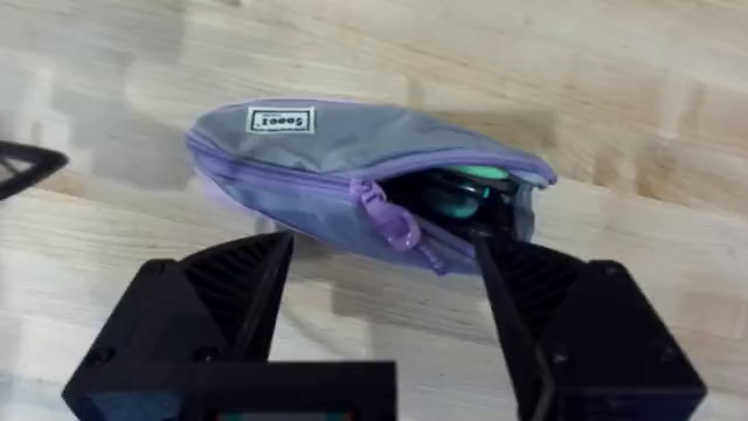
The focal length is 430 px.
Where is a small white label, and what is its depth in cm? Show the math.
Location: (269, 121)
Edge pixels: (247, 120), (313, 120)
Size in pixels = 313 - 247 = 66 px
Physical size ≈ 4.0 cm
Distance = focal length × physical size / size in pixels = 430 × 4.0 / 66 = 26.1 cm
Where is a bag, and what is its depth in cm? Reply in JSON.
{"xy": [299, 156], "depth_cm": 22.2}
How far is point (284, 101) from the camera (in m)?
0.293
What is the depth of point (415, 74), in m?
0.307
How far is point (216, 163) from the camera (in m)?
0.229
